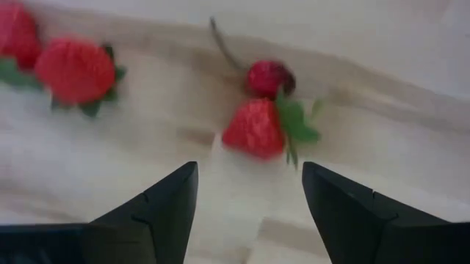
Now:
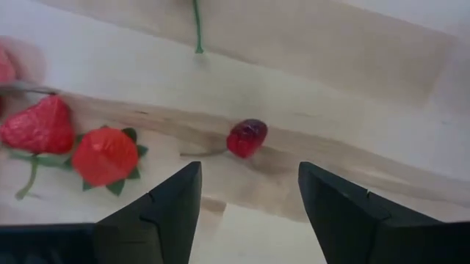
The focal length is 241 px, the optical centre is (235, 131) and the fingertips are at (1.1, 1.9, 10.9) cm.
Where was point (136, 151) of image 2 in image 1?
[114, 71]
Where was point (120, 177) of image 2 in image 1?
[94, 96]
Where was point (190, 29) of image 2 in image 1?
out of view
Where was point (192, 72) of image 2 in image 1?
out of view
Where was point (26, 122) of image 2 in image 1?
out of view
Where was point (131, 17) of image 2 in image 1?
out of view
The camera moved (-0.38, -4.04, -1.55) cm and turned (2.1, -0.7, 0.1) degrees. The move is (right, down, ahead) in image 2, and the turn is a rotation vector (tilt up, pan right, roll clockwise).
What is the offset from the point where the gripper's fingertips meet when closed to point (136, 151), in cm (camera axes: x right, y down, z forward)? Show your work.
In image 1: (114, 71)
Lens distortion: small
With the camera's turn undone = (114, 71) rotated by (-2.1, 0.7, -0.1) degrees = (119, 81)
Disparity in y = 81 - 151 = -70 px
Pixels from centre = 81 - 131 = -50 px
Depth = (focal length × move down - pixels from centre × move ahead) / disparity = (241 × (-4.04) - (-50) × (-1.55)) / (-70) = (-973.64 - 77.5) / (-70) = -1051.14 / (-70) = 15.0 cm
Right of the camera = (x - centre x) × depth / focal length = (136 - 235) × 15.0 / 241 = -6.2 cm
Down from the camera = (y - centre y) × depth / focal length = (151 - 131) × 15.0 / 241 = 1.2 cm
Offset = (right, down, depth) - fingertips = (-6.2, 1.2, 15.0) - (1.1, 1.9, 10.9) = (-7.3, -0.7, 4.1) cm
Between the fingers? no
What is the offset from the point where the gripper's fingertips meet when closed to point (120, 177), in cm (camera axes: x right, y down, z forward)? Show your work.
In image 1: (94, 96)
Lens distortion: small
With the camera's turn undone = (94, 96) rotated by (-2.1, 0.7, -0.1) degrees = (99, 105)
Disparity in y = 105 - 177 = -72 px
Pixels from centre = 105 - 131 = -26 px
Depth = (focal length × move down - pixels from centre × move ahead) / disparity = (241 × (-4.04) - (-26) × (-1.55)) / (-72) = (-973.64 - 40.3) / (-72) = -1013.94 / (-72) = 14.1 cm
Right of the camera = (x - centre x) × depth / focal length = (120 - 235) × 14.1 / 241 = -6.7 cm
Down from the camera = (y - centre y) × depth / focal length = (177 - 131) × 14.1 / 241 = 2.7 cm
Offset = (right, down, depth) - fingertips = (-6.7, 2.7, 14.1) - (1.1, 1.9, 10.9) = (-7.8, 0.8, 3.2) cm
Between the fingers? no
